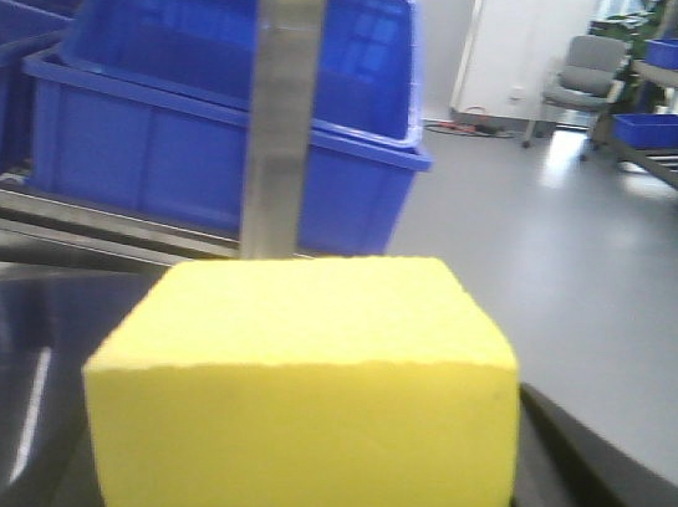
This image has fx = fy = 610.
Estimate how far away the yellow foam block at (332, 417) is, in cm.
7.7
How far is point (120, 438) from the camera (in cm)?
7.6
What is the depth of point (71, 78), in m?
0.636
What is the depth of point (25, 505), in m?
0.081
